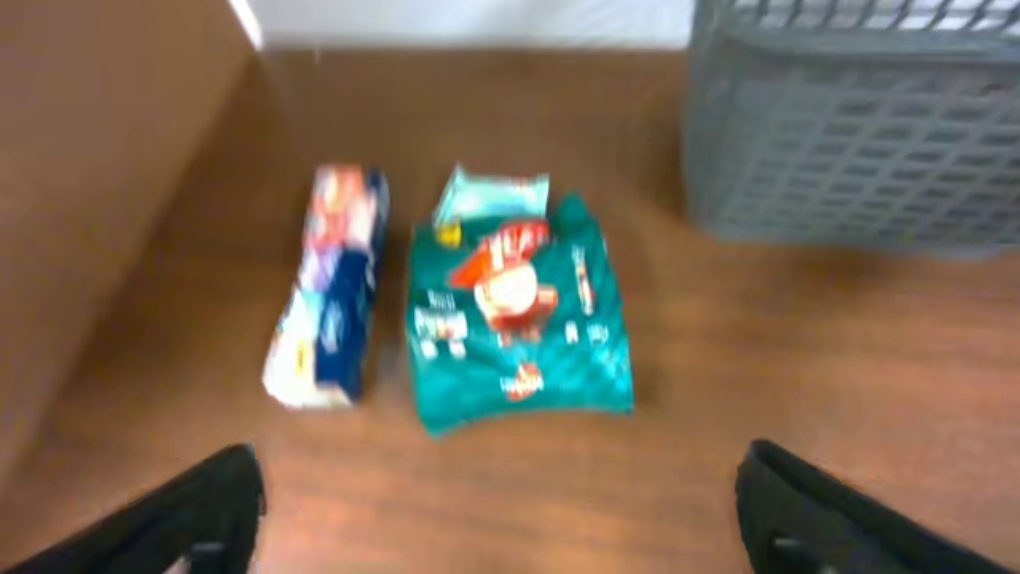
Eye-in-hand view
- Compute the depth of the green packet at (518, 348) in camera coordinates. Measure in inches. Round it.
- About 18 in.
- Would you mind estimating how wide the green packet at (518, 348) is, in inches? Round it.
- About 8 in.
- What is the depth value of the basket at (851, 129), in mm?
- About 390 mm.
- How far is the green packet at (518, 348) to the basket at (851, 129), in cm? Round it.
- About 31 cm.
